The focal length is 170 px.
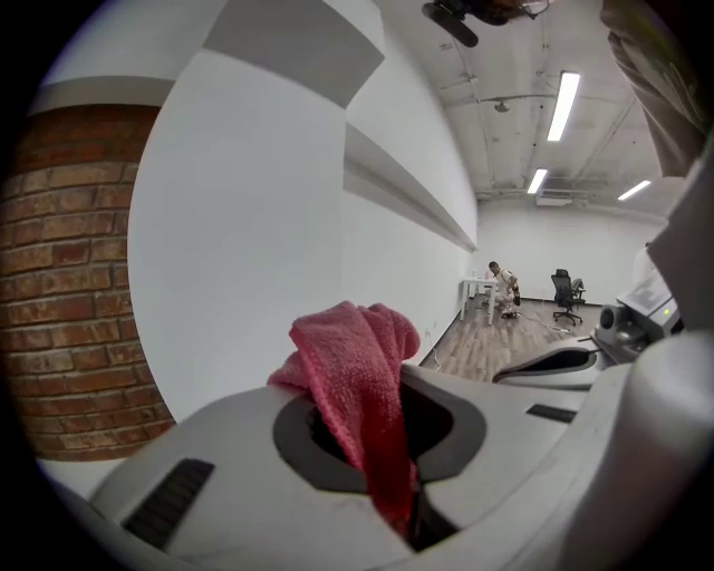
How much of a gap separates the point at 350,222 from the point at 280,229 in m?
0.42

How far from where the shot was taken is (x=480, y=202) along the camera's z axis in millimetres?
3717

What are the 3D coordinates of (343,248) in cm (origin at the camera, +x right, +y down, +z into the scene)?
(-10.2, -12.6, 65.0)

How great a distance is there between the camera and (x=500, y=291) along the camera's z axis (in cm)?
274.8

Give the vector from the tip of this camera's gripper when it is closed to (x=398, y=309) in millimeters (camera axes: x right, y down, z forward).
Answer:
(179, 131, 929)

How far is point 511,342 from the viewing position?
1.77m

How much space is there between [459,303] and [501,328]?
0.86m

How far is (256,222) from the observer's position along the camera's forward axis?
0.25 metres

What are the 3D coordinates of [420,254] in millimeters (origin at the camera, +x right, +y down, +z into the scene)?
(390, -194, 1255)

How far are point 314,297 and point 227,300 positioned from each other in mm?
170

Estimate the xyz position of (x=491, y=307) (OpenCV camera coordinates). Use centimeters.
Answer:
(210.8, 47.1, 251.9)

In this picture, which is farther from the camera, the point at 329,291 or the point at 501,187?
the point at 501,187

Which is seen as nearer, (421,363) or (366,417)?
(366,417)

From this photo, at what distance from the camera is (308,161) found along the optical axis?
0.30 meters

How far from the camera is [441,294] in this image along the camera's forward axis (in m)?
1.80

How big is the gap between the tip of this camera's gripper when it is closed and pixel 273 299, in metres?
0.25

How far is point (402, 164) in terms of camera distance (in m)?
0.66

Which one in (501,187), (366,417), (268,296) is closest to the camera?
(366,417)

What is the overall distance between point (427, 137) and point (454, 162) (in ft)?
3.23

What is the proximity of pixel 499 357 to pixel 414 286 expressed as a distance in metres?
1.43

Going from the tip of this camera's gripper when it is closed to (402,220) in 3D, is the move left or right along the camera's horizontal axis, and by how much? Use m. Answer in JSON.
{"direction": "right", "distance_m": 0.198}

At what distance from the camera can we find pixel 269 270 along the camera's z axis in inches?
10.81

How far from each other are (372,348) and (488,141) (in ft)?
11.40

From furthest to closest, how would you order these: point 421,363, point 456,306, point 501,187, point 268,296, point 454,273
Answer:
point 501,187
point 456,306
point 454,273
point 421,363
point 268,296

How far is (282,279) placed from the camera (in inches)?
11.62

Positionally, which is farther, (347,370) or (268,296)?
(268,296)

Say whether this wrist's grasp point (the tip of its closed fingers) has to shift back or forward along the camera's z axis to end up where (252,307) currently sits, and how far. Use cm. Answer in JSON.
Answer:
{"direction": "forward", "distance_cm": 14.4}
